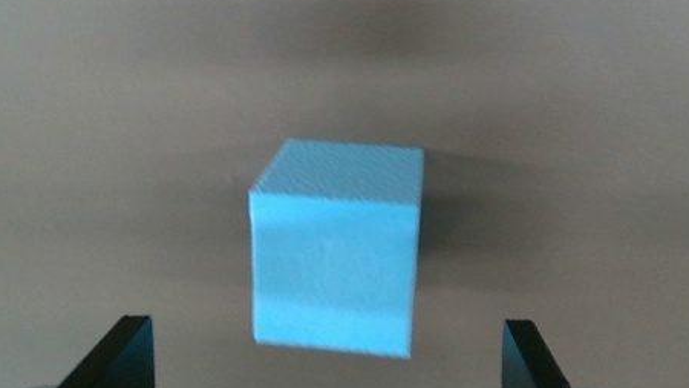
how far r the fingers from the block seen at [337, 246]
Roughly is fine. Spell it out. four centimetres
